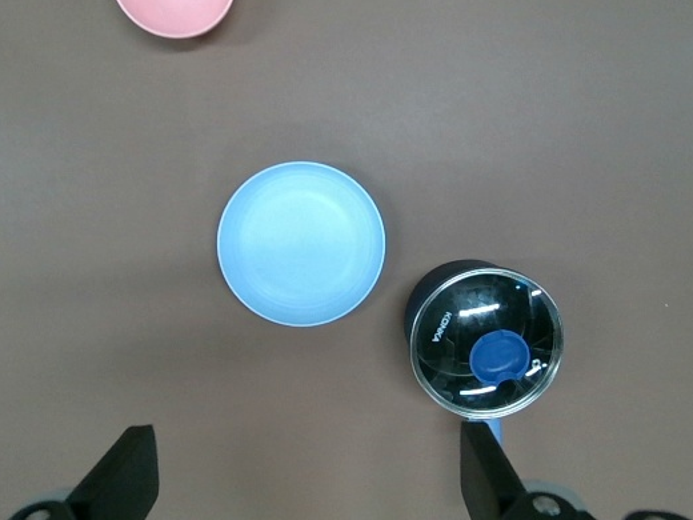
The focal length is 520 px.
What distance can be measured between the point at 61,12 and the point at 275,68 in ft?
0.843

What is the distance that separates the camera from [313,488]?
68.0 cm

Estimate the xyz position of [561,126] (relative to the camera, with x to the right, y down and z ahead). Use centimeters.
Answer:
(26.0, -16.2, 61.9)

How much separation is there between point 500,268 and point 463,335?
88 mm

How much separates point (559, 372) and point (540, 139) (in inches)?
11.71

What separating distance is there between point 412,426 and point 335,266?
0.231 meters

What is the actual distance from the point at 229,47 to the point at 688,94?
1.816 ft

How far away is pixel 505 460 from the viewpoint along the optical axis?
126 mm

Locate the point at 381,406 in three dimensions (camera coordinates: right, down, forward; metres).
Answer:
(0.045, 0.187, 0.668)

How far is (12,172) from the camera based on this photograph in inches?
24.23

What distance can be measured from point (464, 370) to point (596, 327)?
20.3 cm

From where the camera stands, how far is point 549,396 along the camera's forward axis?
672 millimetres

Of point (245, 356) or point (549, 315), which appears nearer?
point (549, 315)

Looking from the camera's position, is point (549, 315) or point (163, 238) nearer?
point (549, 315)

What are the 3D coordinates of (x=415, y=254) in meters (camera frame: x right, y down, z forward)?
(0.085, -0.008, 0.642)

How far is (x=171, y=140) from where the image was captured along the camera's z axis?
61.5 centimetres

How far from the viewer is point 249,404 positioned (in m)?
0.663

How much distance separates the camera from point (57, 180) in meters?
0.618

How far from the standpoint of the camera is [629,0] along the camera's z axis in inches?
23.45

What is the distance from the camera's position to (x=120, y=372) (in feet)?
2.147
